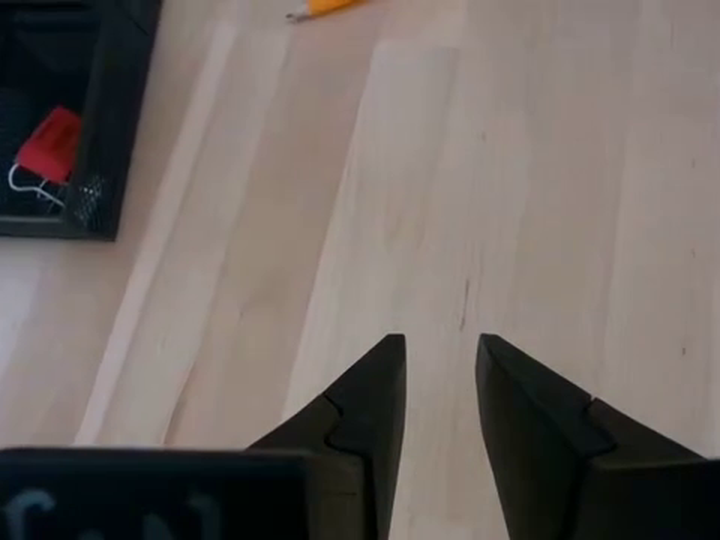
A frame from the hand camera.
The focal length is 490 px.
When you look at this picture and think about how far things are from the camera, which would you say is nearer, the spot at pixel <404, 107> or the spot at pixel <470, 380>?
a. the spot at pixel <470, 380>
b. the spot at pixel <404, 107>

a.

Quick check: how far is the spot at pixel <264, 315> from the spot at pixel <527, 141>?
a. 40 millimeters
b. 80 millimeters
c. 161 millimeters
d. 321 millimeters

c.

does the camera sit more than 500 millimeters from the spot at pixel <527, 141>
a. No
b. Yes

a.

